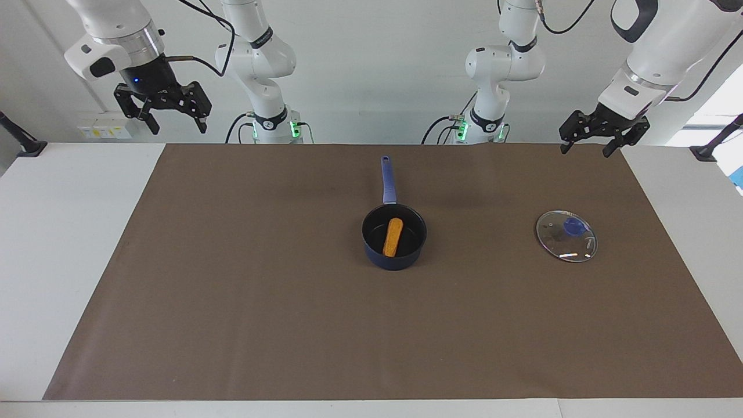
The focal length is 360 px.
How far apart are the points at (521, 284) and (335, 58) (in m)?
1.292
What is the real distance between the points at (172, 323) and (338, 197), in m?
0.547
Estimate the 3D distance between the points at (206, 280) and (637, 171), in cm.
137.4
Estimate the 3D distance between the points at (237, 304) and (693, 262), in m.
1.242
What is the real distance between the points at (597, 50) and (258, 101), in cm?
154.4
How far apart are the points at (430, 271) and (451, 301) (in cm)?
9.6
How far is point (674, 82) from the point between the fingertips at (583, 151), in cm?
22.5
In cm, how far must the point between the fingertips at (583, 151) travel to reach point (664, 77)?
23.1
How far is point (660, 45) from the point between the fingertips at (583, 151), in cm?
27.0
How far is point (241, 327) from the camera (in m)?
0.863
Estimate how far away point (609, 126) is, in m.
0.683
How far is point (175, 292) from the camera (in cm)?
91.7
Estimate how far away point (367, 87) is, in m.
1.808
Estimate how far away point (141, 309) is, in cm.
88.6
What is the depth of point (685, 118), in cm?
199.9
